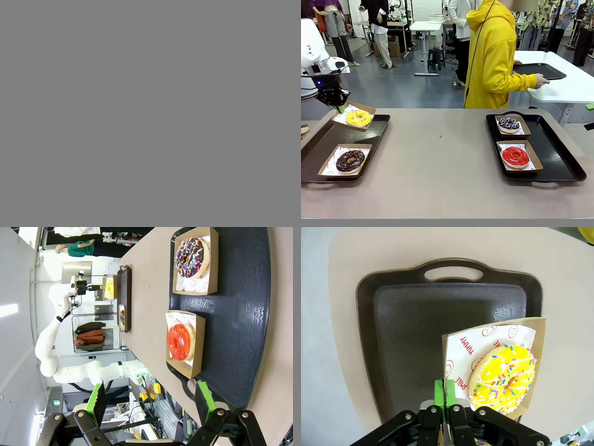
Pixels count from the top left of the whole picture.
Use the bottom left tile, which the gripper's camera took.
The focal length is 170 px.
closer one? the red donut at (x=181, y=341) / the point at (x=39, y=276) the red donut at (x=181, y=341)
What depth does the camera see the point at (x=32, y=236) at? 253 centimetres
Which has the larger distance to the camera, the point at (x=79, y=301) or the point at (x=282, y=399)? the point at (x=79, y=301)
